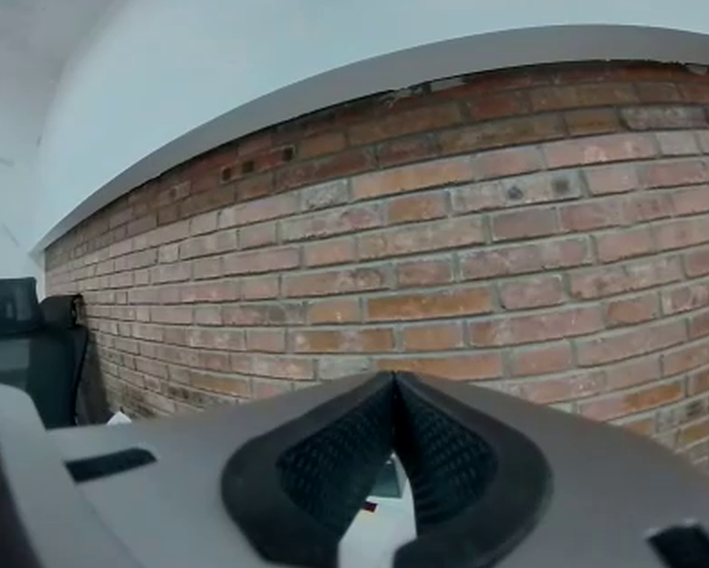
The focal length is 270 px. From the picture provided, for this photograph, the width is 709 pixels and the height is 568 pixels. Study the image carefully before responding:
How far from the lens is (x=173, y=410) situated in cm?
80.0

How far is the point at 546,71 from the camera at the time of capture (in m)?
0.348

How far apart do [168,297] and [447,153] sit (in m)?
0.851

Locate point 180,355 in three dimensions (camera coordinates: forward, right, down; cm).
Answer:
(75.4, -51.1, 21.9)

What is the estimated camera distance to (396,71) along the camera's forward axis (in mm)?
373

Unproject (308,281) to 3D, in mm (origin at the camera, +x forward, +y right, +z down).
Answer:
(566, -95, -5)

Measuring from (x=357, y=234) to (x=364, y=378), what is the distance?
16.95 inches

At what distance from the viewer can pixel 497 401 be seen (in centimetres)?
8.4

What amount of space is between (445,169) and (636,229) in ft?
1.217

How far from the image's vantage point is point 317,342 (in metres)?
0.566

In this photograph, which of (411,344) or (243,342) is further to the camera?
(243,342)

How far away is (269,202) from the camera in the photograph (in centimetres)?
59.9

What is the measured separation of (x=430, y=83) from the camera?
0.440 m

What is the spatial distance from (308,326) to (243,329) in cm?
18.4

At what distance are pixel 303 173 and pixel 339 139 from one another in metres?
0.108

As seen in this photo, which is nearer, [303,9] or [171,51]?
[303,9]

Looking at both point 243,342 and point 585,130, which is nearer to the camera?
point 585,130

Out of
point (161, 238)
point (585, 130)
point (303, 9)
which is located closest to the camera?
point (585, 130)

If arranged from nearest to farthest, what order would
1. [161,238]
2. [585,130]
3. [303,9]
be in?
[585,130]
[303,9]
[161,238]

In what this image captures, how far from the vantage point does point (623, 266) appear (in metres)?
0.337

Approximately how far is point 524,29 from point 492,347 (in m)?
0.529

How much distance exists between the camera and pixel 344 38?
35.3 centimetres

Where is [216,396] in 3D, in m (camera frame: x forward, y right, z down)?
(0.702, -0.372, 0.308)
